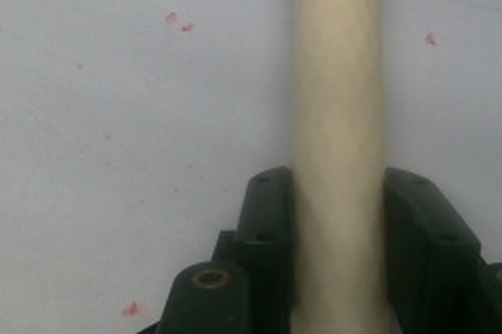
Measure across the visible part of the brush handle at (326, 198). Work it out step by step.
Physical span ≈ 1.7 cm
Edges: (295, 198), (381, 198)
Apparent span = 381 − 295 = 86 px
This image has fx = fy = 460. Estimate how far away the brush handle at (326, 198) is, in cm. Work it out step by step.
Depth = focal length × physical span / apparent span = 460 × 1.7 / 86 = 9.1 cm
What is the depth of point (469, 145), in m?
0.122
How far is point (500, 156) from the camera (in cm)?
12.1
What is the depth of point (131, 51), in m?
0.130
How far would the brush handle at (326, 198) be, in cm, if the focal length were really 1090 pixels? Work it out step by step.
Depth = focal length × physical span / apparent span = 1090 × 1.7 / 86 = 21.5 cm
